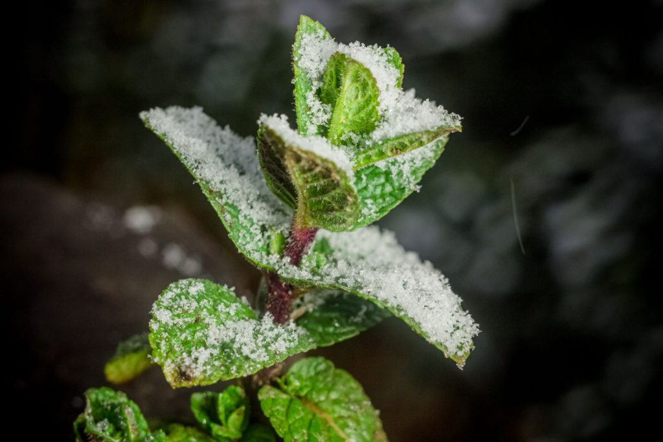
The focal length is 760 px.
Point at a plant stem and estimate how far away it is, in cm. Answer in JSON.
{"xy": [280, 286], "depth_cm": 11.7}
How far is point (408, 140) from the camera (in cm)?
10.3
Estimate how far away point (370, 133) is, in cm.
10.6
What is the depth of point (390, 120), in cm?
10.6
